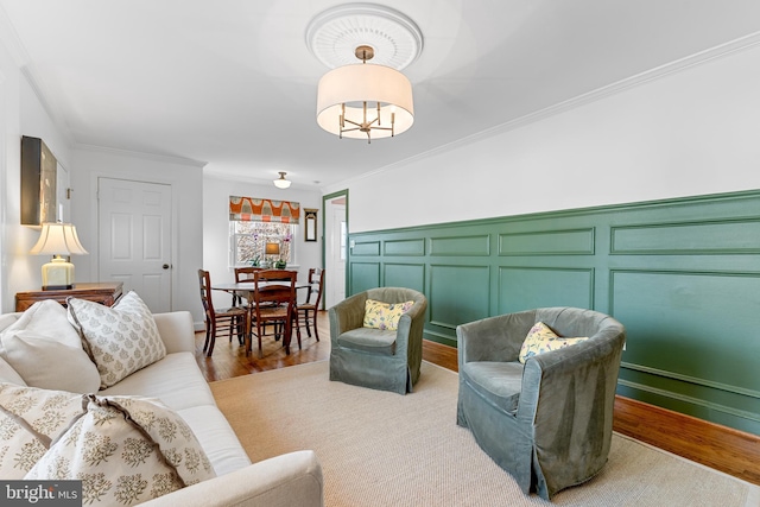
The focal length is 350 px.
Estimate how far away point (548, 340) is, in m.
2.064
